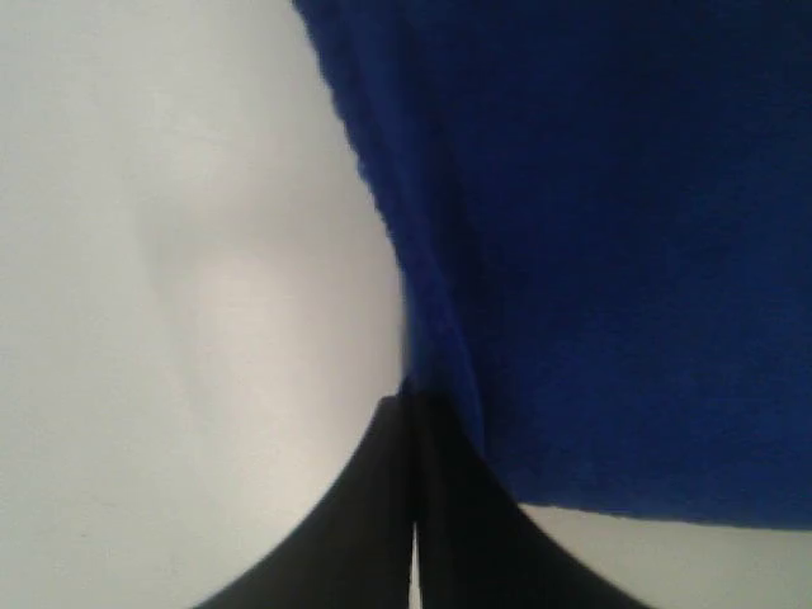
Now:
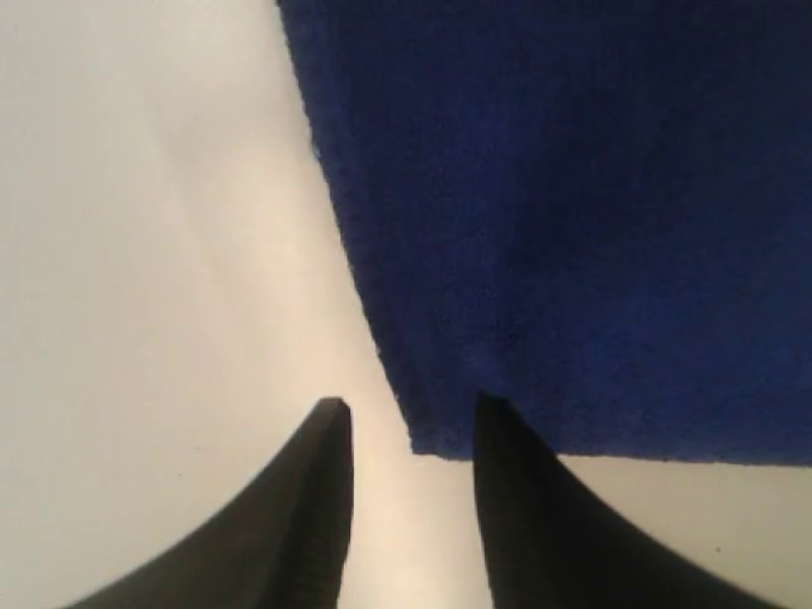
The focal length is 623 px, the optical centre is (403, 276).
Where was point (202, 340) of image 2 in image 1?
[138, 371]
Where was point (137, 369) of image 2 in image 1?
[64, 403]
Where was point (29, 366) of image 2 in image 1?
out of view
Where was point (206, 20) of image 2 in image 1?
[170, 26]
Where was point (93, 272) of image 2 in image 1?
[26, 288]
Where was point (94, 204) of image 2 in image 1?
[35, 213]
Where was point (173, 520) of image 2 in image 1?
[88, 587]
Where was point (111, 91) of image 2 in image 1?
[65, 93]
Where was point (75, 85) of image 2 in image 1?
[28, 85]
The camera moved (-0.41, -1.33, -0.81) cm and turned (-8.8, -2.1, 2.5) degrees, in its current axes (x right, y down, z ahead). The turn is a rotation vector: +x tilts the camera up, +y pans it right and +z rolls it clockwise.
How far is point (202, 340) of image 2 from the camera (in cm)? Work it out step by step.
Match in image 1: (138, 371)
Lens distortion: small
Corrected for the turn = (138, 371) rotated by (8.8, 2.1, -2.5) degrees = (170, 285)
Parallax in y = 285 - 340 = -55 px
Pixels from centre = 285 - 276 = 9 px
Depth = (focal length * move down - pixels from centre * move ahead) / parallax = (623 * (-1.33) - 9 * (-0.81)) / (-55) = (-828.59 - (-7.29)) / (-55) = -821.3 / (-55) = 14.9 cm
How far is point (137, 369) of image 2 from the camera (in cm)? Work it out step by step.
Match in image 1: (64, 403)
Lens distortion: small
Corrected for the turn = (64, 403) rotated by (8.8, 2.1, -2.5) degrees = (103, 318)
Parallax in y = 318 - 369 = -51 px
Pixels from centre = 318 - 276 = 42 px
Depth = (focal length * move down - pixels from centre * move ahead) / parallax = (623 * (-1.33) - 42 * (-0.81)) / (-51) = (-828.59 - (-34.02)) / (-51) = -794.57 / (-51) = 15.6 cm
